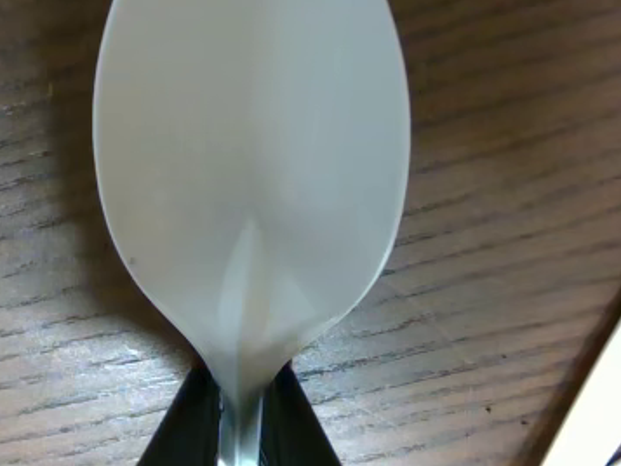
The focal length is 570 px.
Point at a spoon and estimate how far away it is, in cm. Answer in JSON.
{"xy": [251, 84], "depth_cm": 6.9}
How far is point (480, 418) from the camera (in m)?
0.098
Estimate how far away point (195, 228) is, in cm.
7.8
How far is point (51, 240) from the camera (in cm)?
8.4
